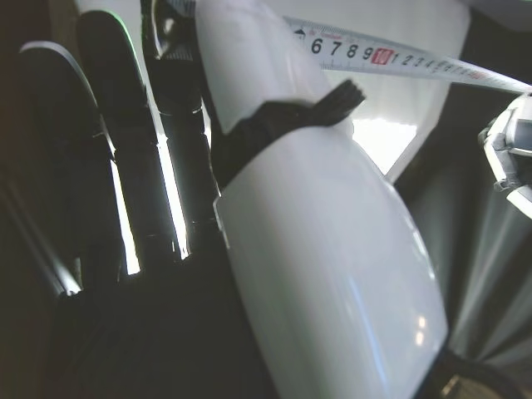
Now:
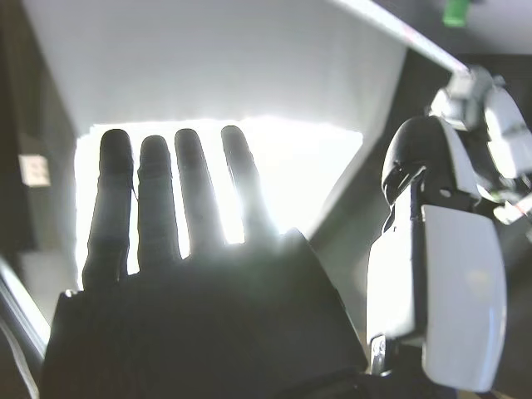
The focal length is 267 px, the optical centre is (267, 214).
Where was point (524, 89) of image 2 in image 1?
out of view
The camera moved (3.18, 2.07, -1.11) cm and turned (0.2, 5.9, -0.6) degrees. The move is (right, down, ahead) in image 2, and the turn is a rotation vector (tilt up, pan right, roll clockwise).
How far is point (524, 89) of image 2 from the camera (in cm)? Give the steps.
Same point in image 1: out of view, so can't triangulate
Estimated depth ~ 57.0 cm
